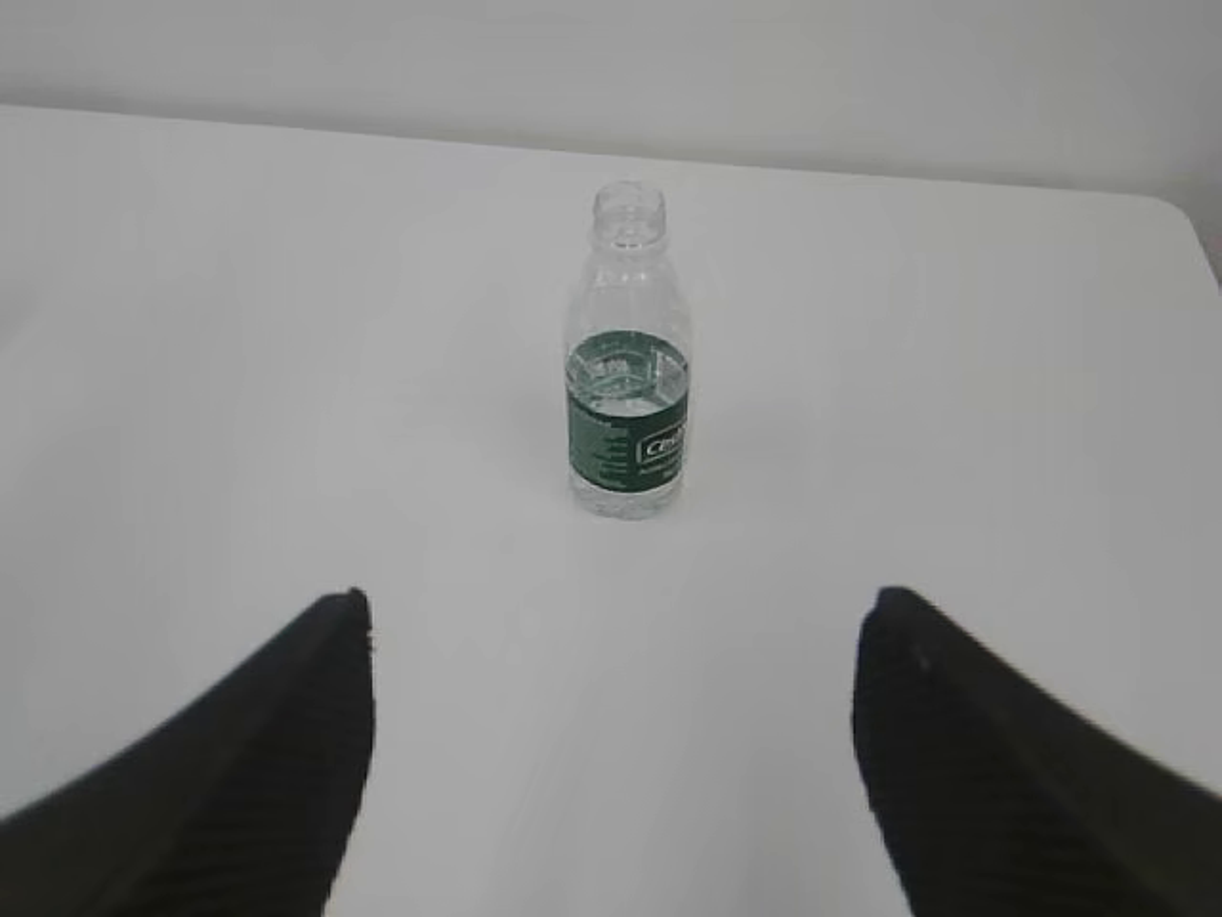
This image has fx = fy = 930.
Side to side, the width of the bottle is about 0.055m.
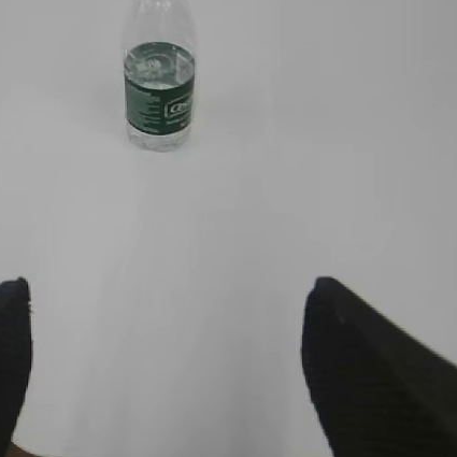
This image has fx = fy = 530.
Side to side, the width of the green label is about 0.054m.
